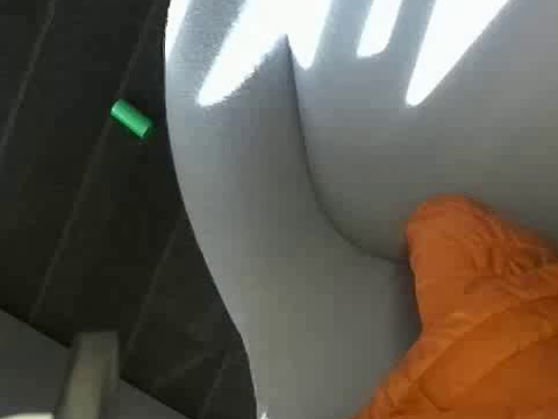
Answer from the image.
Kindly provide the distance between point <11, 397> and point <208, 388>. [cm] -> About 35 centimetres.
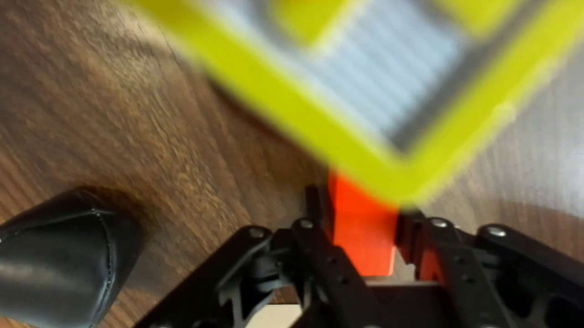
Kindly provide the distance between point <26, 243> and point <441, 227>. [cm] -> About 16 centimetres.
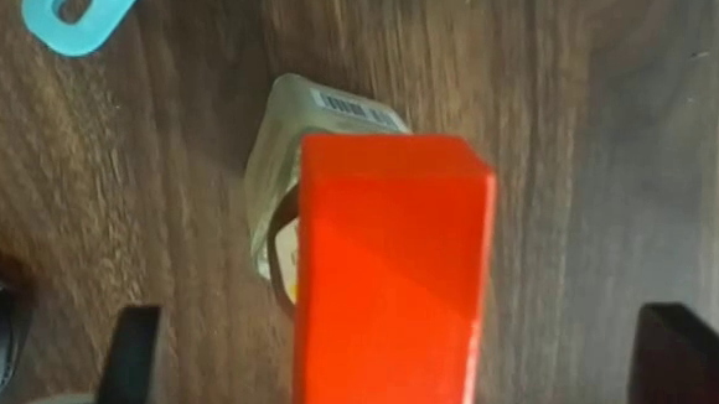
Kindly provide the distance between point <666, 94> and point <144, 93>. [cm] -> About 18 centimetres.
